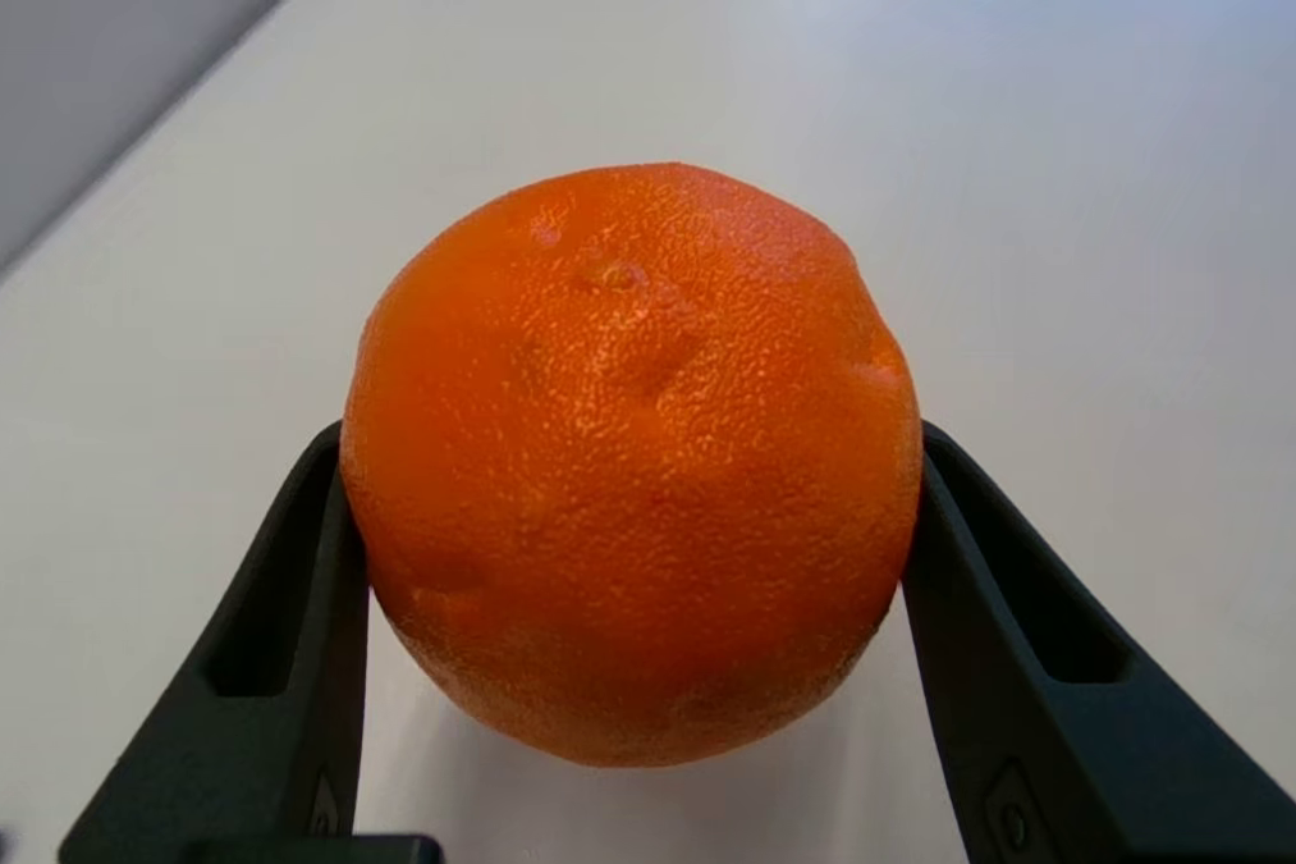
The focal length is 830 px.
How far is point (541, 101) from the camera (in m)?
0.278
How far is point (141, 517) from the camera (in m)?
0.190
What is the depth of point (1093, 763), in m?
0.069
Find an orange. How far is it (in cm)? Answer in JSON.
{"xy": [632, 433], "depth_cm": 7.7}
